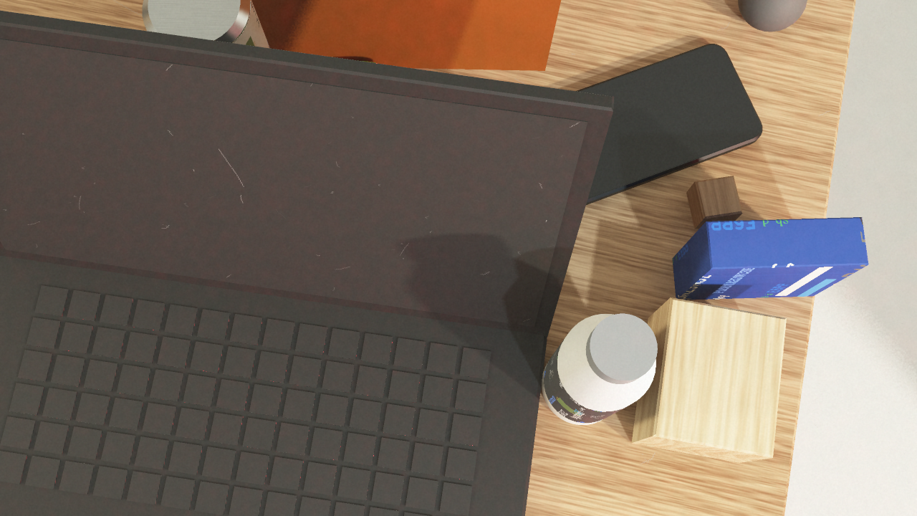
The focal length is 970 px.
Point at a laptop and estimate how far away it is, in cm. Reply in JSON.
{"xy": [274, 276], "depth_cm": 54.4}
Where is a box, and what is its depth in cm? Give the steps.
Position in the image: (769, 258)
Endpoints: (673, 261), (867, 255)
Span in the image = √((867 - 673)² + (261 - 255)²) = 194 px
Real span ≈ 10.8 cm
Depth = focal length × real span / span in the image = 970 × 10.8 / 194 = 54.0 cm
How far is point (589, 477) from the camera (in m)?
0.553
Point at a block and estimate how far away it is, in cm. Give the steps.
Position in the image: (713, 201)
Endpoints: (689, 206), (738, 195)
Span in the image = √((738 - 689)² + (206 - 195)²) = 50 px
Real span ≈ 2.9 cm
Depth = focal length × real span / span in the image = 970 × 2.9 / 50 = 56.3 cm
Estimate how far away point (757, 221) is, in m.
0.508
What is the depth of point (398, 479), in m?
0.538
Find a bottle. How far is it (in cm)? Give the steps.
Position in the image: (599, 368)
Endpoints: (576, 325), (622, 408)
Span in the image = √((622 - 576)² + (408 - 325)²) = 95 px
Real span ≈ 4.5 cm
Depth = focal length × real span / span in the image = 970 × 4.5 / 95 = 45.9 cm
